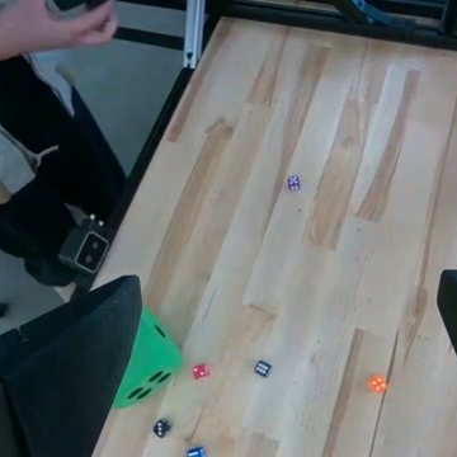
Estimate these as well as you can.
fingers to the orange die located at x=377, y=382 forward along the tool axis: 25.2 centimeters
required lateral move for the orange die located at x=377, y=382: Right
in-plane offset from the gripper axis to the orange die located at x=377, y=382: 11.3 centimeters right / 25.1 centimeters down
